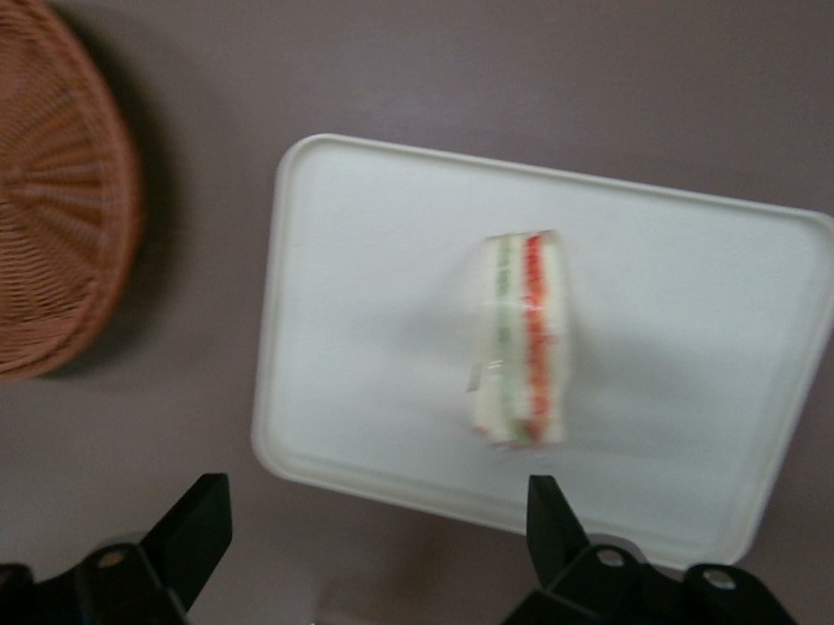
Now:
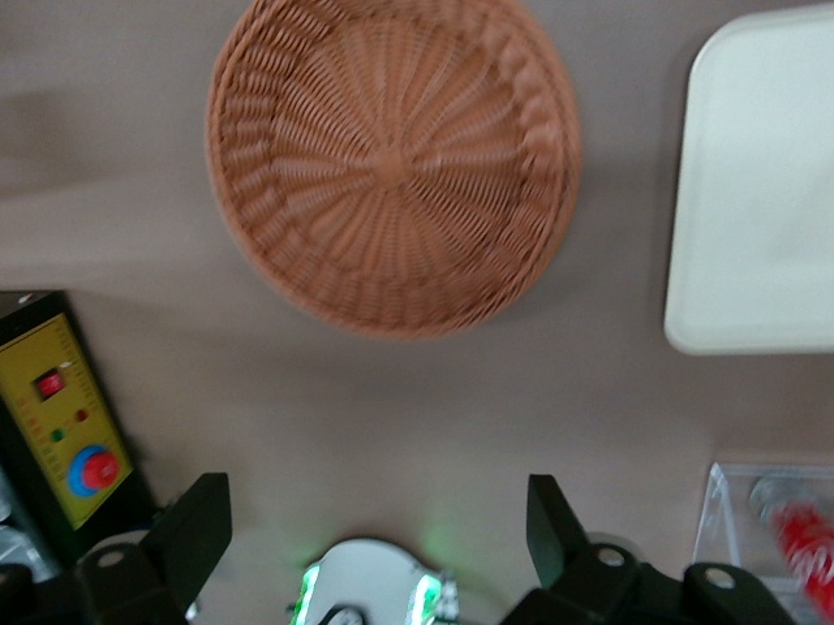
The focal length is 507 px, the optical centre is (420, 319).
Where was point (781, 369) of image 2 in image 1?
[372, 523]
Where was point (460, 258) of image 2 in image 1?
[49, 302]
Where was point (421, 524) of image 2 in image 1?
out of view
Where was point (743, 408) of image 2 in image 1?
[335, 561]
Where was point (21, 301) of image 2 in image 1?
out of view
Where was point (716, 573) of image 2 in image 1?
on the gripper
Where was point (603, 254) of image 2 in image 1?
[201, 341]
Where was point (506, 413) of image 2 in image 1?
[91, 500]
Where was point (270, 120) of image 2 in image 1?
out of view
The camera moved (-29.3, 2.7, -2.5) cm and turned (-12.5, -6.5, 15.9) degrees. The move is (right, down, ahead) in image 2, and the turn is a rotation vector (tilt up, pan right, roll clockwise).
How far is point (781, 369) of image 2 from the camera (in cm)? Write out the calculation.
Match in image 1: (372, 523)
Lens distortion: small
With the camera's turn undone = (372, 523) rotated by (12.5, 6.5, -15.9) degrees = (470, 402)
Shift in x = 470 - 781 = -311 px
Pixels from centre = 470 - 420 = 50 px
Depth = (focal length * move right - pixels from centre * move ahead) / shift = (507 * (-29.3) - 50 * (-2.5)) / (-311) = (-14855.1 - (-125)) / (-311) = -14730.1 / (-311) = 47.4 cm
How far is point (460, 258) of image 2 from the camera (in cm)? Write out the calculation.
Match in image 1: (49, 302)
Lens distortion: small
With the camera's turn undone = (49, 302) rotated by (12.5, 6.5, -15.9) degrees = (122, 285)
Shift in x = 122 - 460 = -338 px
Pixels from centre = 122 - 420 = -298 px
Depth = (focal length * move right - pixels from centre * move ahead) / shift = (507 * (-29.3) - (-298) * (-2.5)) / (-338) = (-14855.1 - 745) / (-338) = -15600.1 / (-338) = 46.2 cm
